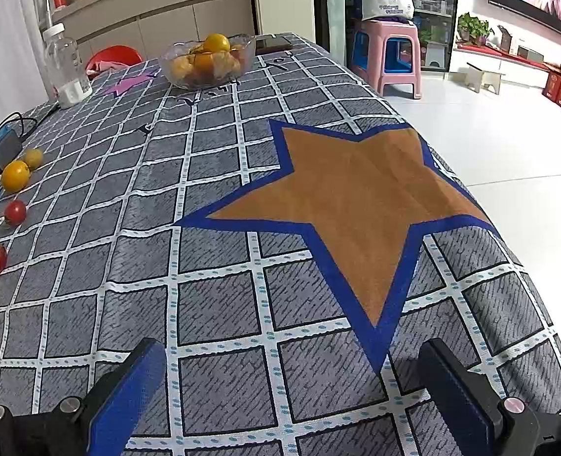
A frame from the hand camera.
Is there a checked tablecloth in view? Format: JSON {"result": true}
Which is at less depth: the point at (246, 426) or the point at (445, 146)? Format: JSON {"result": "point at (246, 426)"}
What distance separates the point at (372, 392) from the camera (cm)? Format: JSON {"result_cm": 9.7}
The big brown star at (352, 202) is how far from the point at (338, 244) (cm)? Format: JSON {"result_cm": 3.1}
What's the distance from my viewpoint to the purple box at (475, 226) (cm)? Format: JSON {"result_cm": null}
